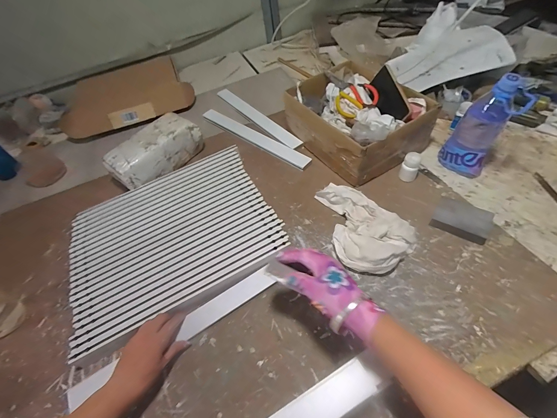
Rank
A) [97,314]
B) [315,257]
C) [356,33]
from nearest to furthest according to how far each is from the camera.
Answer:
[315,257], [97,314], [356,33]

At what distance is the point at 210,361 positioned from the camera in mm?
478

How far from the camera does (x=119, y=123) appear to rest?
1045 millimetres

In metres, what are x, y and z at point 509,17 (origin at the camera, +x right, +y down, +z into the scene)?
(0.714, -0.591, 0.849)

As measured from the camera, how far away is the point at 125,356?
44.0cm

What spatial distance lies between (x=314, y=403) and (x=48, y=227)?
0.826 metres

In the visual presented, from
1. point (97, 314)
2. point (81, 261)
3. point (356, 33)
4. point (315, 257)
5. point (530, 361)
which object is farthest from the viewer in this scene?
point (356, 33)

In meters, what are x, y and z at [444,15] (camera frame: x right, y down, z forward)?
(0.541, -0.630, 0.893)

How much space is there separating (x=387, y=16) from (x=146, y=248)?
123.0 centimetres

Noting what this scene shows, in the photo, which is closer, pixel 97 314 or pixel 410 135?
pixel 97 314

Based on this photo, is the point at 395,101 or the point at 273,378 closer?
the point at 273,378

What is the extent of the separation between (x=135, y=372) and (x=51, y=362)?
10.35 inches

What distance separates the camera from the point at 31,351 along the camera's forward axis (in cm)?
54.7

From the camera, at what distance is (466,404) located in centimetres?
26.4

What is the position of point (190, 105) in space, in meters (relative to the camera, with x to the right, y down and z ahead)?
(-0.317, -0.371, 0.990)

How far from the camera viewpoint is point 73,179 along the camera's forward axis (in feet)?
3.087

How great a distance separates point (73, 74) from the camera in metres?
1.251

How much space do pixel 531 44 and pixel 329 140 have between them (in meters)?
0.962

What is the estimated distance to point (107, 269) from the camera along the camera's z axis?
59.3 centimetres

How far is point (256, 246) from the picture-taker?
568 mm

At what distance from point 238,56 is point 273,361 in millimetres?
1232

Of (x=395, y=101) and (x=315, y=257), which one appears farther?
(x=395, y=101)

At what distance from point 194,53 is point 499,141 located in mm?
1157
